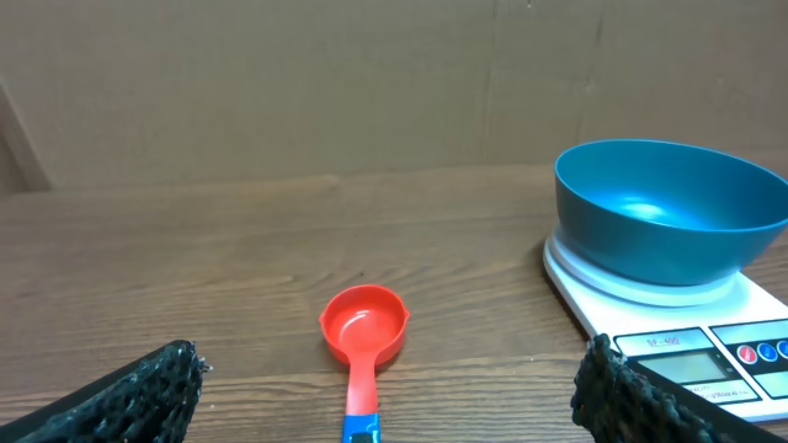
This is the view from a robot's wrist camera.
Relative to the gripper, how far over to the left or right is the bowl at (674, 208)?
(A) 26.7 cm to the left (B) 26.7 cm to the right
(B) 26.7 cm to the right
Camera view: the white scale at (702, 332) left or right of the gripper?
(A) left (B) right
(B) right
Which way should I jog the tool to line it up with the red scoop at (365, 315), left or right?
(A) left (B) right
(A) left
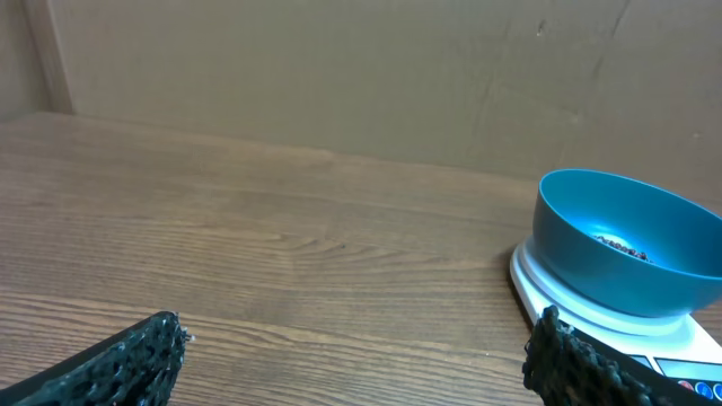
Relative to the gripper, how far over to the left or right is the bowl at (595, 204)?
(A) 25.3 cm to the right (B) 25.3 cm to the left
(A) 25.3 cm to the right
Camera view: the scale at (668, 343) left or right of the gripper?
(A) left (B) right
(B) right
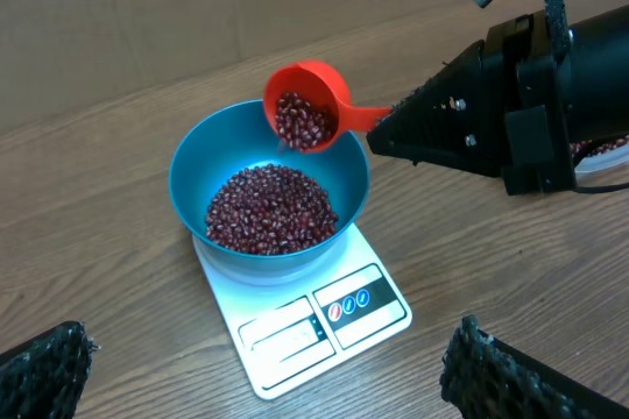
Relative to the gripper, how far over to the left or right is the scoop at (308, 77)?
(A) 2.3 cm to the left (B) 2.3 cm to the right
(B) 2.3 cm to the right
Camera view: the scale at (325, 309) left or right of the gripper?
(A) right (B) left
(A) right
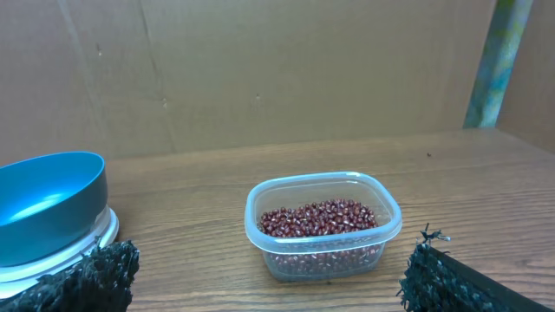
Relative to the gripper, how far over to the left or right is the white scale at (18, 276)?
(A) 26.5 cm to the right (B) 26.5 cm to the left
(B) 26.5 cm to the left
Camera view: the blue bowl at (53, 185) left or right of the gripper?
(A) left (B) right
(A) left
